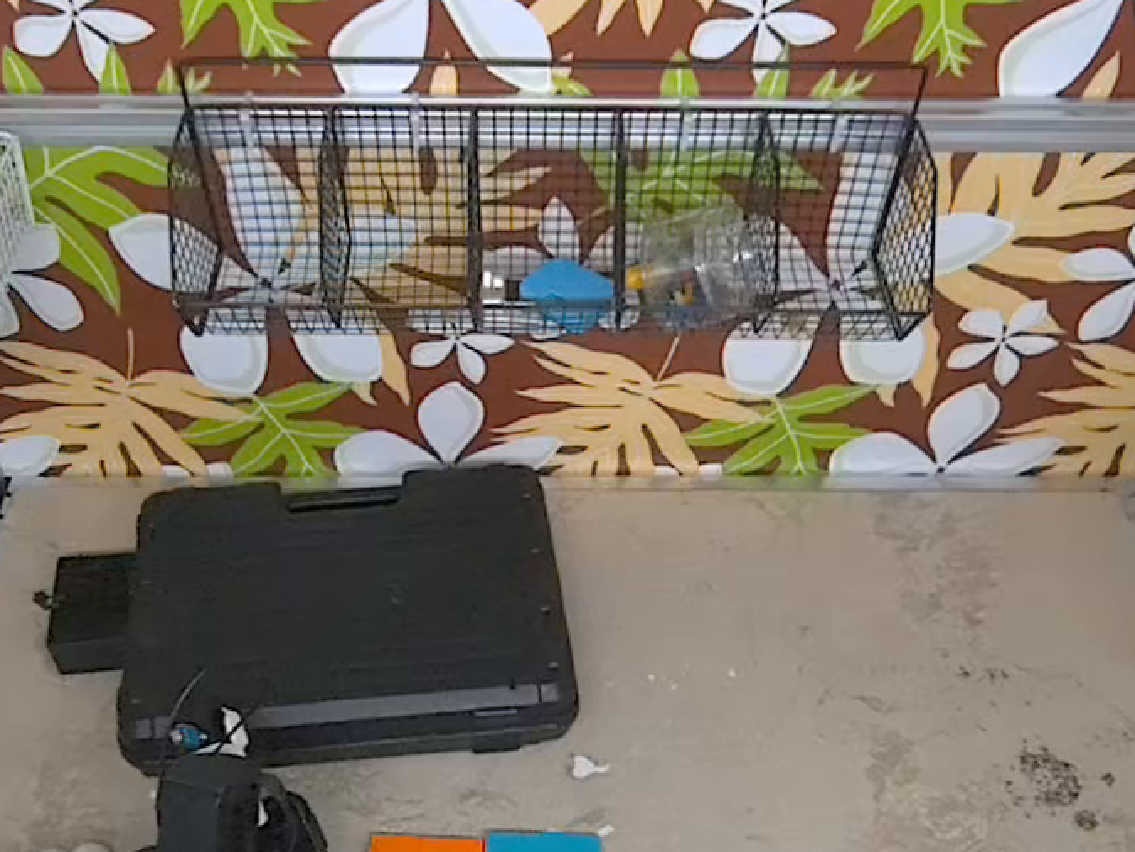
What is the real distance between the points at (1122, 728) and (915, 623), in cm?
19.2
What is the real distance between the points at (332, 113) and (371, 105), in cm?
3.0
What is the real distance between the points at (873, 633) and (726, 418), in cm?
25.3
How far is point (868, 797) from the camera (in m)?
1.016
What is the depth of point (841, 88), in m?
0.949
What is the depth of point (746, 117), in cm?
93.4
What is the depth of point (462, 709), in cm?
98.6
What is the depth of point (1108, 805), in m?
1.011
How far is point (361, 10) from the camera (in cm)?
90.3
